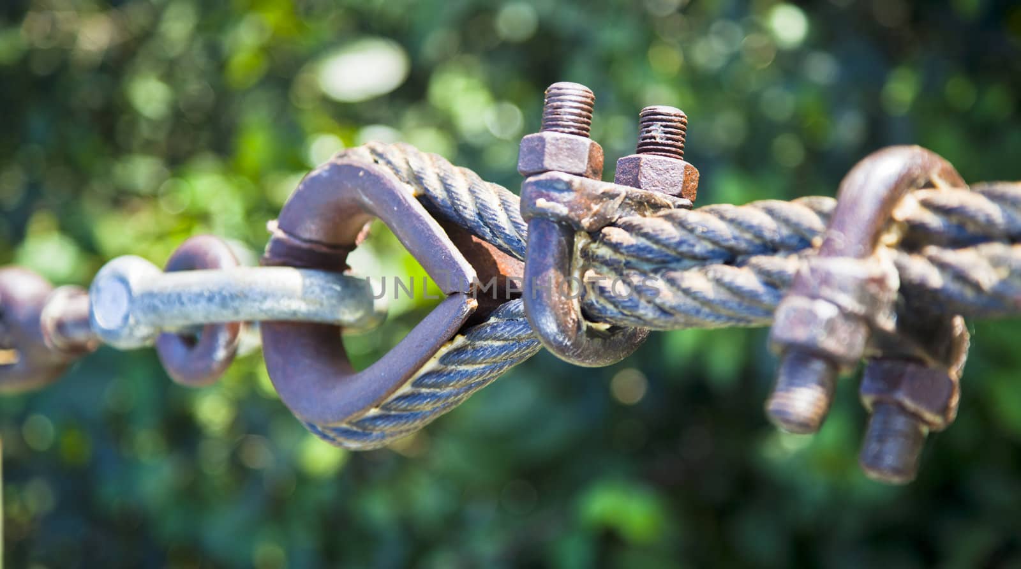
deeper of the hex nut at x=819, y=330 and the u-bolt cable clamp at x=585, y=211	the u-bolt cable clamp
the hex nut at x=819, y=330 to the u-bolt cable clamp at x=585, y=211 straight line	8.0 cm
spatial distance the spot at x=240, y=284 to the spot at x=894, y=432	19.8 cm
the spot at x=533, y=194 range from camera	39.5 cm
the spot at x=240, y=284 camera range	44.9 cm
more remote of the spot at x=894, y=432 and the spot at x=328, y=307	the spot at x=328, y=307
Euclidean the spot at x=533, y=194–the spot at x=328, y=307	8.6 cm
